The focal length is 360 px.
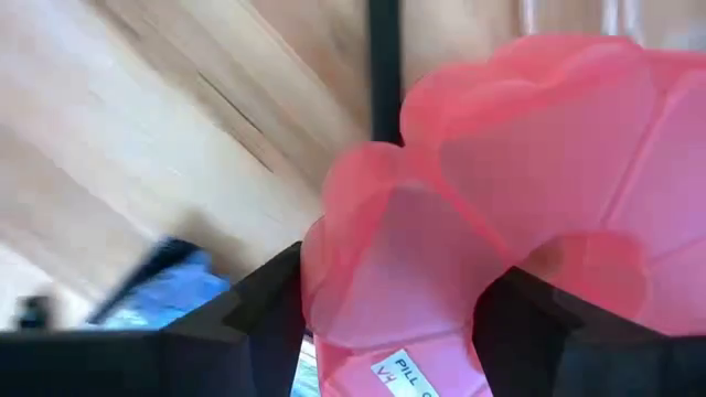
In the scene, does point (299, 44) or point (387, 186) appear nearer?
point (387, 186)

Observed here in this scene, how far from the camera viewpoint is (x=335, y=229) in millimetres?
80

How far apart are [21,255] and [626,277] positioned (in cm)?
20.3

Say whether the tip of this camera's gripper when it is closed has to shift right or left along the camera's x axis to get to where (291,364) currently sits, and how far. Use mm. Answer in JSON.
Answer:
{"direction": "left", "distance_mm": 25}

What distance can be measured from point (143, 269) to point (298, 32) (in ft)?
0.343

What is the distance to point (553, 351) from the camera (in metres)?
0.062

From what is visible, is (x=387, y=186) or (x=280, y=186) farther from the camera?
(x=280, y=186)

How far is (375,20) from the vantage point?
0.344ft

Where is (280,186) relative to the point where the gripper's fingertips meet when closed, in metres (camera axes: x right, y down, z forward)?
(-0.036, -0.023, 0.017)

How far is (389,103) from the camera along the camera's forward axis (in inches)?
4.47

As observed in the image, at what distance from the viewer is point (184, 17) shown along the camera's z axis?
106 millimetres

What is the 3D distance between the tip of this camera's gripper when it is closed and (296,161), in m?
0.045

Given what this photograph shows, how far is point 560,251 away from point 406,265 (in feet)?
0.124

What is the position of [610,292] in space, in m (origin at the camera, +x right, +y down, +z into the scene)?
(0.064, 0.023, 0.088)

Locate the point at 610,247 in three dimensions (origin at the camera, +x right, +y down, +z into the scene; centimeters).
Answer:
(6.2, 1.2, 8.5)

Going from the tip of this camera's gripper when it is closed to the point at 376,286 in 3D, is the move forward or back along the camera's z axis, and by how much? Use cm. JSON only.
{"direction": "back", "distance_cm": 3.0}

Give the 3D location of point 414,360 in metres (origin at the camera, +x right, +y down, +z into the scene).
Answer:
(0.015, 0.040, 0.089)

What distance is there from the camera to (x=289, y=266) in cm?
8.5

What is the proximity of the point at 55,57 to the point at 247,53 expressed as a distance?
60 millimetres

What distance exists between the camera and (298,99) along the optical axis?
4.52 inches

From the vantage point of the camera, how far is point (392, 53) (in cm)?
10.9

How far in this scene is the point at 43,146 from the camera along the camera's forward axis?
12.1cm

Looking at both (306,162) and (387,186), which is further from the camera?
(306,162)

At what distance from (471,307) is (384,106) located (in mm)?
65
